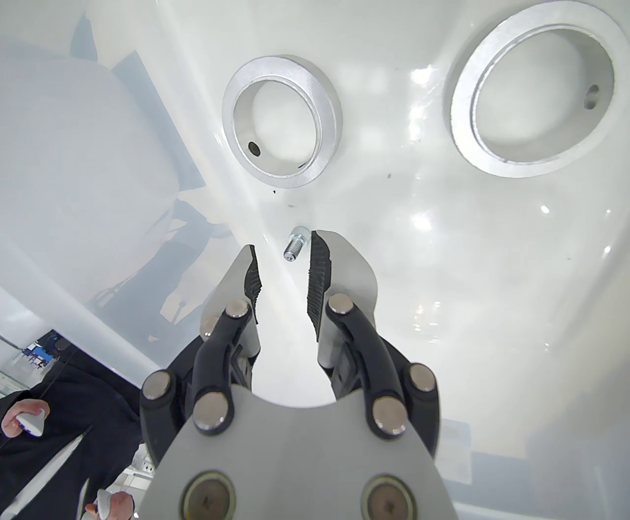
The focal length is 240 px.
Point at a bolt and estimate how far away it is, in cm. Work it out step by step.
Location: (295, 243)
Opposite edges: (284, 259), (307, 229)
Apparent size = sqrt((307 - 284)**2 + (259 - 229)**2) = 38 px
Real size ~ 2.3 cm
Depth = focal length * real size / apparent size = 240 * 2.3 / 38 = 14.5 cm
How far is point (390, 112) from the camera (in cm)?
8.7
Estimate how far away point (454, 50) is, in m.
0.070
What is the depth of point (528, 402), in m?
0.191
